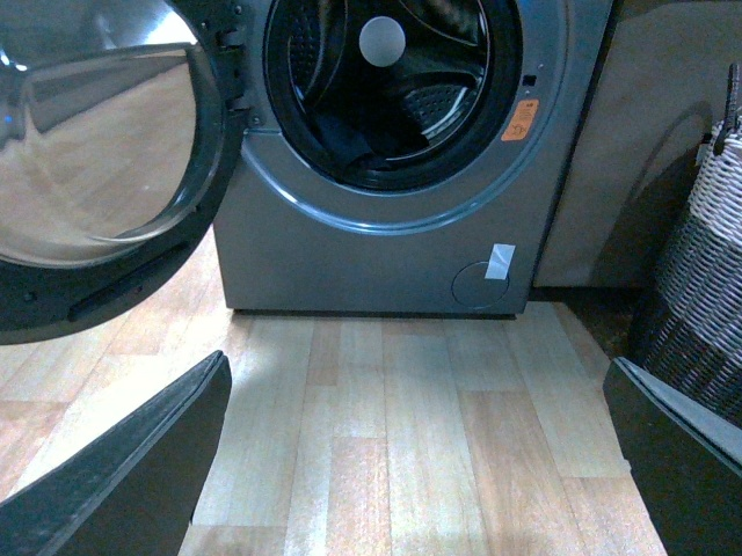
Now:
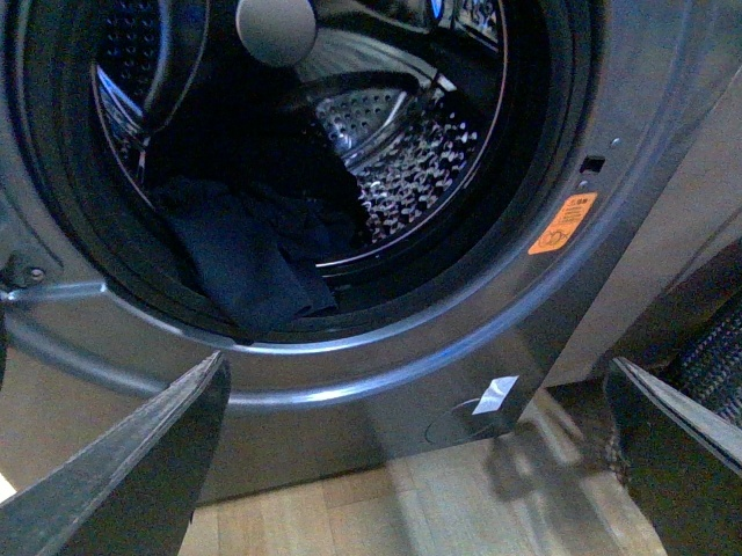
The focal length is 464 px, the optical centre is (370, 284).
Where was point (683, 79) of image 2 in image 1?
out of view
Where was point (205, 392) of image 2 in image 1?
on the gripper
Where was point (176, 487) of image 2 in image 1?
on the gripper
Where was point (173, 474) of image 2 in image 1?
on the gripper
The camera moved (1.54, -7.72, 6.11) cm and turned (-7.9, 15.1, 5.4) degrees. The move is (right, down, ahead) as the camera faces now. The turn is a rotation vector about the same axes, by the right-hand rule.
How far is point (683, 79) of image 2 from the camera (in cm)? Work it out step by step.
Same point in image 1: out of view, so can't triangulate
Estimated depth ≈ 32.3 cm
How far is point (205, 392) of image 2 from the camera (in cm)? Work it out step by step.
Same point in image 1: it moves with the camera, so can't triangulate
Estimated depth ≈ 8.5 cm
